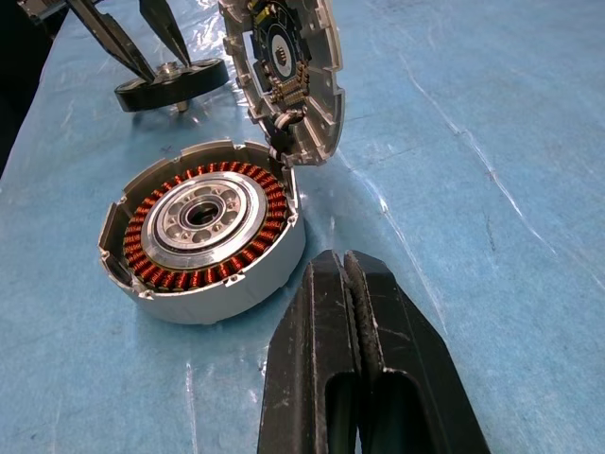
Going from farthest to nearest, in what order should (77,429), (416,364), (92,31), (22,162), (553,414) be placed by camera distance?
1. (22,162)
2. (92,31)
3. (77,429)
4. (553,414)
5. (416,364)

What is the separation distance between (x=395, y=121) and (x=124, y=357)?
0.658 ft

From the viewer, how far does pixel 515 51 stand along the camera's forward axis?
268 mm

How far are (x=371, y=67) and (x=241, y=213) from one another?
18.6 centimetres

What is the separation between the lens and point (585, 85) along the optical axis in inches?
9.05

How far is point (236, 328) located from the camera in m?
0.165

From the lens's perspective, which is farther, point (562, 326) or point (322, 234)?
point (322, 234)

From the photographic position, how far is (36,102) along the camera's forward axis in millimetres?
351

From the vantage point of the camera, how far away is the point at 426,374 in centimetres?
6.0

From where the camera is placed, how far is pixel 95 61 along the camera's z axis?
0.388 m

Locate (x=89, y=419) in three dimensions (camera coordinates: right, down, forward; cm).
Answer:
(-8.5, 7.7, 15.1)

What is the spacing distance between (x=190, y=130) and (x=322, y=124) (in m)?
0.162

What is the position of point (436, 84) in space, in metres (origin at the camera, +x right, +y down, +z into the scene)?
(0.095, -0.101, 0.256)

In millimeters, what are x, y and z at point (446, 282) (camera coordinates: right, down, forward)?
(64, 22, 161)

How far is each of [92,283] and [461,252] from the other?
186 millimetres

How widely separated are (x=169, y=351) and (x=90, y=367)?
1.46 inches

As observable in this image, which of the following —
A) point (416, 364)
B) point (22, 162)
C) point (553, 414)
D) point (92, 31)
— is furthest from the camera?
point (22, 162)

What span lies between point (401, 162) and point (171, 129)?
17.0 cm

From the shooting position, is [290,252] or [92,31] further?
[92,31]

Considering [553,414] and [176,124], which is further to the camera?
[176,124]

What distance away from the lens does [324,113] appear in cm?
13.6

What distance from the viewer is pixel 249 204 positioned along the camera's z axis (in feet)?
0.569

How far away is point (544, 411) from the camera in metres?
0.126
